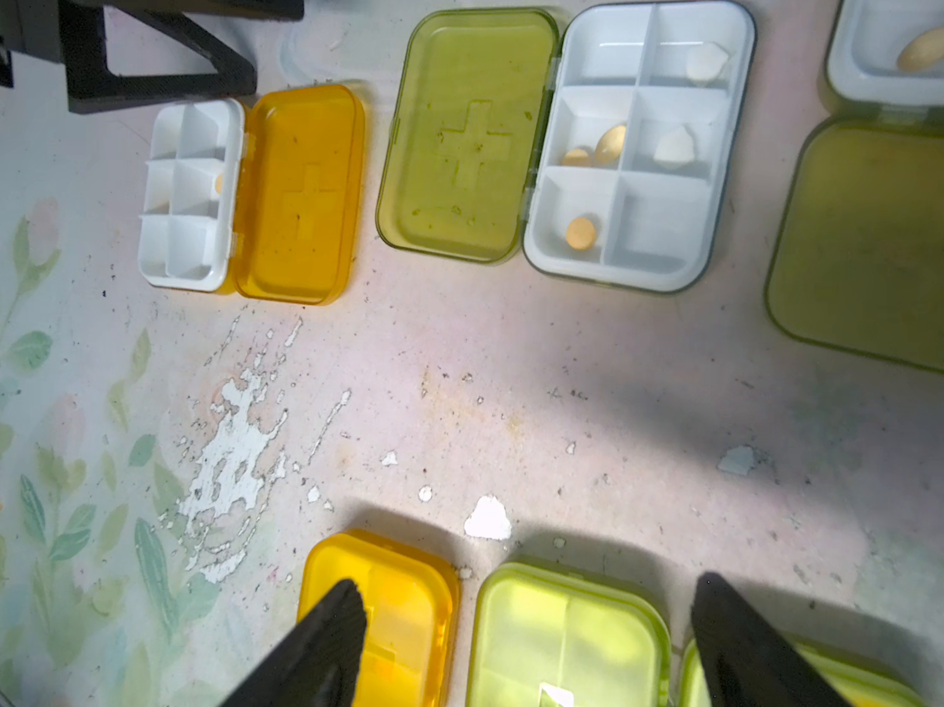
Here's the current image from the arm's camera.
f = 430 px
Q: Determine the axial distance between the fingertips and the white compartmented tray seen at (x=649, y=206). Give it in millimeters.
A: 98 mm
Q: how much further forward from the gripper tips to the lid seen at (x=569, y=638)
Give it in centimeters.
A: 3.0 cm
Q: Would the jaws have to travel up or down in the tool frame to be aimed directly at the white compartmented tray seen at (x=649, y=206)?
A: Up
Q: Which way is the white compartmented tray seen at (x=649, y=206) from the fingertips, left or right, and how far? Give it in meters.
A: Right by 0.047 m
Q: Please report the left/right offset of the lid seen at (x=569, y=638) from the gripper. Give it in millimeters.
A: Right by 18 mm
